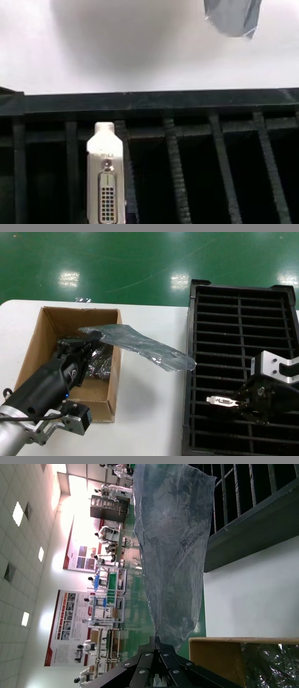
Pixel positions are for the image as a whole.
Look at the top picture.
Of the surface at (167,78) and the surface at (268,130), which sits deeper in the scene?

surface at (167,78)

Tell me how far it is between the surface at (55,185) and the surface at (167,78). Use mm. Number only.

226

Measure the straight-line distance from the surface at (296,64) to the surface at (167,137). Use mm. Number only.

296

Say which is more distant from the camera: the surface at (296,64) or the surface at (167,137).

surface at (296,64)

How far into the scene is the surface at (140,162), counting from the camera, in mm? Number only.

335

Give the depth of the surface at (55,185) relative to the camera. Use mm. Number only.

296

how far between the surface at (297,49) and the surface at (268,130)
Use mm. Number only.

223

From the camera, how far is the surface at (297,49), in mm? Number only.

540

